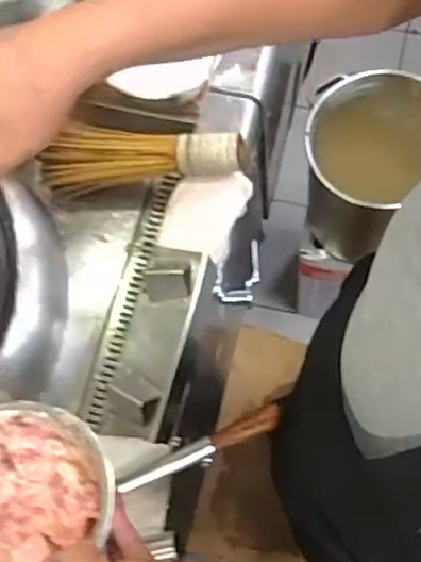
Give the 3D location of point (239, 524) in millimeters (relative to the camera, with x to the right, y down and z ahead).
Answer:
(68, 562, 1422)

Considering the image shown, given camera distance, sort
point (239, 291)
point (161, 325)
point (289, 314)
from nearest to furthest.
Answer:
point (161, 325) → point (239, 291) → point (289, 314)

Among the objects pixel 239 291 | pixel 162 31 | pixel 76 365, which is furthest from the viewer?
pixel 239 291

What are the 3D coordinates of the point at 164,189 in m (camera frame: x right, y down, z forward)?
(-0.061, -0.122, 0.915)

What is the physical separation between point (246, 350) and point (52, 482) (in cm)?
102.6

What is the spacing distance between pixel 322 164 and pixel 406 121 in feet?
0.522

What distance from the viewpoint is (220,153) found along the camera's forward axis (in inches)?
32.28

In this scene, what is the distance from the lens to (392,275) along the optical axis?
352 millimetres

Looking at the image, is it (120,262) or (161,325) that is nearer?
(161,325)

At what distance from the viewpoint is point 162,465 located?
2.340 feet

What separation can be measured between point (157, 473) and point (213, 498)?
80.2 centimetres

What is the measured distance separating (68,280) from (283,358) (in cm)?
72.4

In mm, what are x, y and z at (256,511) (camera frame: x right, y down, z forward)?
(109, 542, 1446)

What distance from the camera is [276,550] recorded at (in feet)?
4.550

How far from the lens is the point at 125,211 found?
0.930m

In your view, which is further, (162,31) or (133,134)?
(133,134)

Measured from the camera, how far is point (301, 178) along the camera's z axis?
61.29 inches

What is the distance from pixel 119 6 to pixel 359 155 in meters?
0.786

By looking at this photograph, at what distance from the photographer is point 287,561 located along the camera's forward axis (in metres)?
1.368

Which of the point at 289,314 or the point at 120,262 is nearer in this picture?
the point at 120,262

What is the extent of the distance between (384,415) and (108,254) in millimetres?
662

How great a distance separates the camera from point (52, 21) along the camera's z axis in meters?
0.392

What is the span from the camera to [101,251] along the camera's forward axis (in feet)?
3.075
